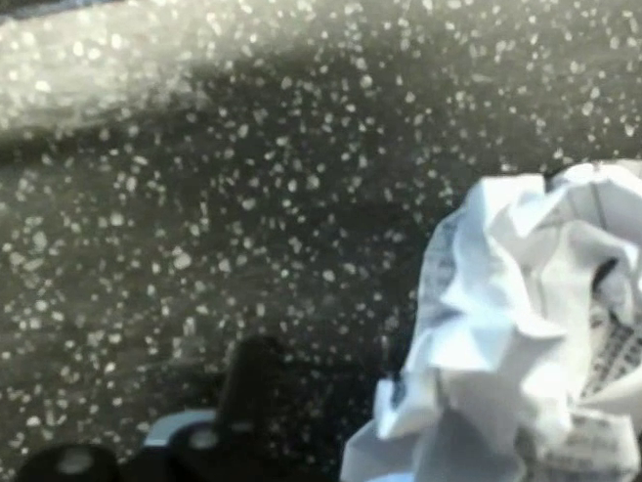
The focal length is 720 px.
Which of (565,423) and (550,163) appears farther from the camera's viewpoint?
(550,163)

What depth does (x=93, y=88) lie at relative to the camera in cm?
14.4

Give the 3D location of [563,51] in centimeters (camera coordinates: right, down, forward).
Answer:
(5.1, -4.0, 15.1)

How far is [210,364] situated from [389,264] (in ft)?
0.148

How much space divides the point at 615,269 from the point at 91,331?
0.108 metres

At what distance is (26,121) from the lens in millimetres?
144

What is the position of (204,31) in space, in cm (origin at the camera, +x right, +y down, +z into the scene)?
(-2.3, -4.1, 14.4)

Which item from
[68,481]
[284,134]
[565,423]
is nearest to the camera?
[68,481]

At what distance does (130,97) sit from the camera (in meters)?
0.145

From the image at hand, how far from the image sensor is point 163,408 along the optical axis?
6.25 inches

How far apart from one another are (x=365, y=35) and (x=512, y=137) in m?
0.038

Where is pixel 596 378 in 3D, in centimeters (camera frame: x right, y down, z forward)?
(5.3, 2.7, 13.6)

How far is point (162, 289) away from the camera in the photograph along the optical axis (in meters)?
0.153

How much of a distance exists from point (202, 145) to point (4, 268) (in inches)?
1.91

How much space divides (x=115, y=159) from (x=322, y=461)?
0.082m

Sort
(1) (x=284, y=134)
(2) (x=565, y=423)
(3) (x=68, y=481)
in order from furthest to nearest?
1. (1) (x=284, y=134)
2. (2) (x=565, y=423)
3. (3) (x=68, y=481)

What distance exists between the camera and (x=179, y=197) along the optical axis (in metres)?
0.150

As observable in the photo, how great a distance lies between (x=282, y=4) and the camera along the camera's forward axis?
14.4 cm

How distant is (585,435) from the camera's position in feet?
0.427

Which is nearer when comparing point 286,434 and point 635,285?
point 635,285

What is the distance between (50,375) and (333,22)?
96 mm

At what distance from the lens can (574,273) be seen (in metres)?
0.137
